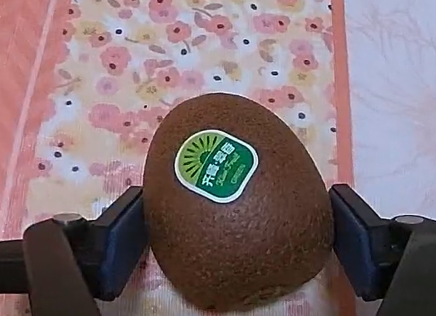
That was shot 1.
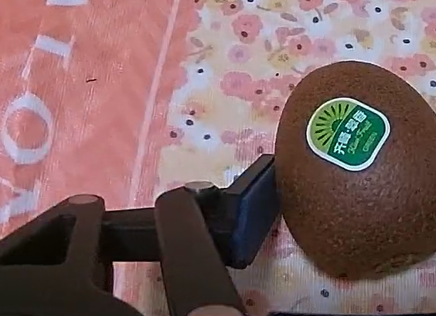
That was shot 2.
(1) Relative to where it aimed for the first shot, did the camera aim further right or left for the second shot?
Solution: Left.
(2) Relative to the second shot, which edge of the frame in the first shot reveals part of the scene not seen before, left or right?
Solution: Right.
